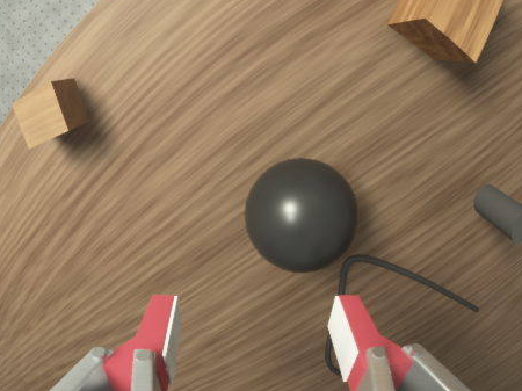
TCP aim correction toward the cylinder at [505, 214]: Right: 167 millimeters and up: 22 millimeters.
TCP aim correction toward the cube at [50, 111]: Left: 101 millimeters and up: 76 millimeters.
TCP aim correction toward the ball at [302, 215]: Right: 20 millimeters and up: 29 millimeters.
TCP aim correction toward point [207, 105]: Left: 23 millimeters and up: 69 millimeters.
